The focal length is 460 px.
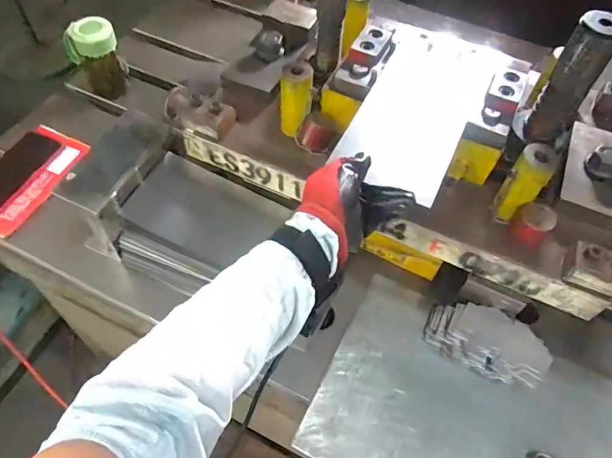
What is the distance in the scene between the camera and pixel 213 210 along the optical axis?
0.65 metres

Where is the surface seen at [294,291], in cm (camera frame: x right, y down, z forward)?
(-0.9, 5.2, 38.4)

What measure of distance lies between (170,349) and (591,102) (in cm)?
71.0

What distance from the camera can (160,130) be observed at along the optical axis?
630 millimetres

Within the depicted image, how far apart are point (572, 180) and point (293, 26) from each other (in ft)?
1.48

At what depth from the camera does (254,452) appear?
1204 mm

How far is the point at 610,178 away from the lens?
595 millimetres

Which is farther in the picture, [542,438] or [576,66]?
[542,438]

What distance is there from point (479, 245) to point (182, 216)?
39.1cm

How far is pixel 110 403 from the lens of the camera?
0.28 metres

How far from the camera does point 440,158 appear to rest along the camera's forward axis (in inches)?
20.41

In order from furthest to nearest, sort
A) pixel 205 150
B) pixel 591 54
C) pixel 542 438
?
pixel 205 150, pixel 542 438, pixel 591 54

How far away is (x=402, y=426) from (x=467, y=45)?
0.51 m

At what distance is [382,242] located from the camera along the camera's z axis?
63.4 cm

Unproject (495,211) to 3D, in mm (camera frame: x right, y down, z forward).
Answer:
(236, -22, 577)

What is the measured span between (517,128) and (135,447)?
0.57 m

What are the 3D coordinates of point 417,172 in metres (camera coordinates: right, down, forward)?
(0.122, -0.062, 0.507)

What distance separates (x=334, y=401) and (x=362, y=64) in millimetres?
424

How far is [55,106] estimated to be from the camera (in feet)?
2.79

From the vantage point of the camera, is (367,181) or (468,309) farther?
(468,309)

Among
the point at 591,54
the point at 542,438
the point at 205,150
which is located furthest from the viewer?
the point at 205,150

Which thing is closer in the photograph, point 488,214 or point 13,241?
point 488,214

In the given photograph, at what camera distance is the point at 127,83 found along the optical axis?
87.5cm
